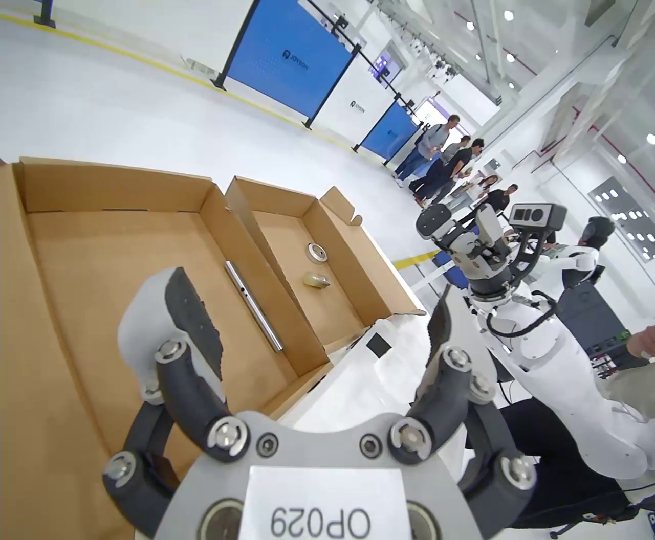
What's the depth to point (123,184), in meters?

I'd say 0.280 meters.

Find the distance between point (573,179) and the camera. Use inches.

The depth is 184.9 inches.

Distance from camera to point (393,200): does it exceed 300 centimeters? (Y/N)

Y.

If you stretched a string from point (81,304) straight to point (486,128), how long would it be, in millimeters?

Roughly 6007 millimeters.

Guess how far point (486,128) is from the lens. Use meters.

Somewhere near 4.369 meters.

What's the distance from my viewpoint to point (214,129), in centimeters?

196.0 centimeters, roughly.

